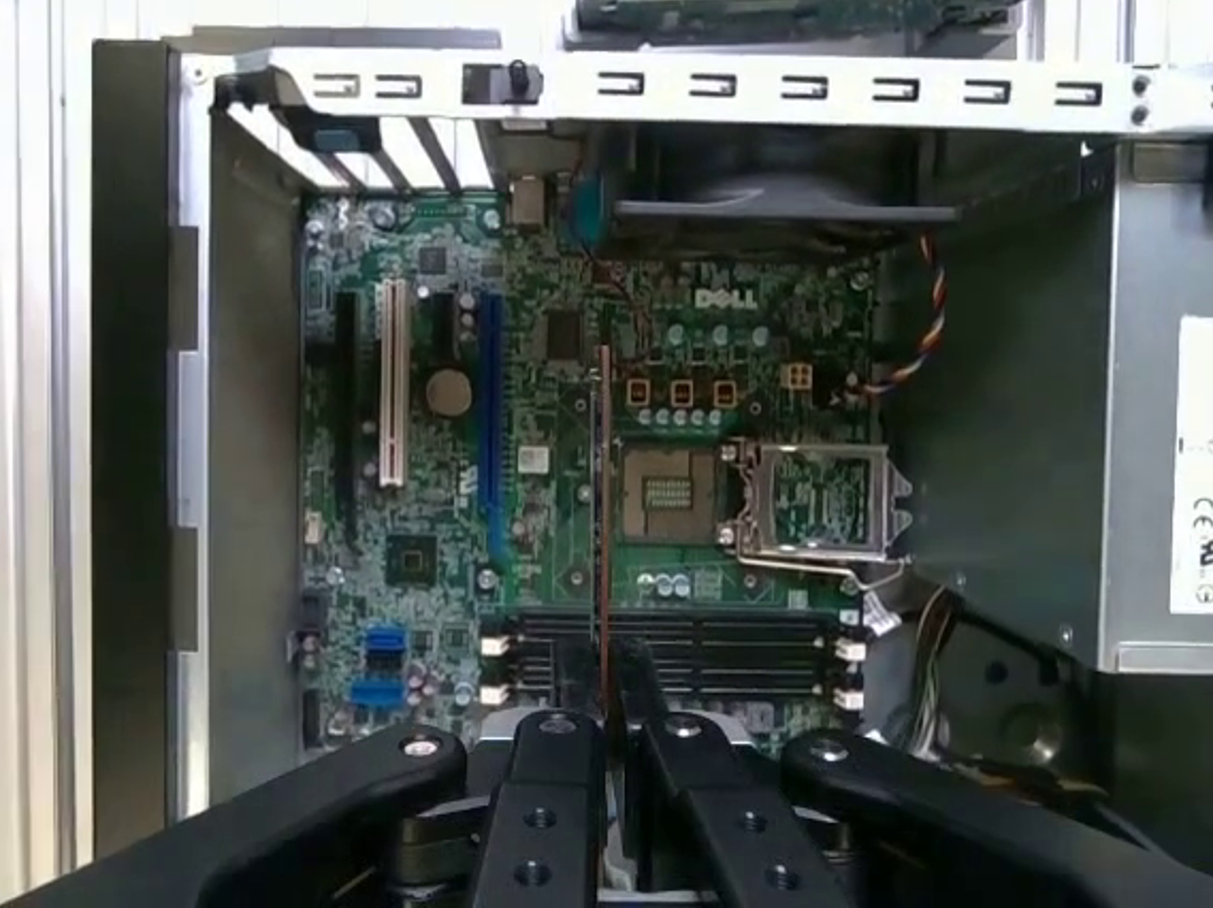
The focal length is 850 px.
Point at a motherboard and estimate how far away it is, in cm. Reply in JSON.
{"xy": [504, 380], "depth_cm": 36.1}
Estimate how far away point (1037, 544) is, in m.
0.250
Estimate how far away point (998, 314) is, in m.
0.272
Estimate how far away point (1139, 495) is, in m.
0.219
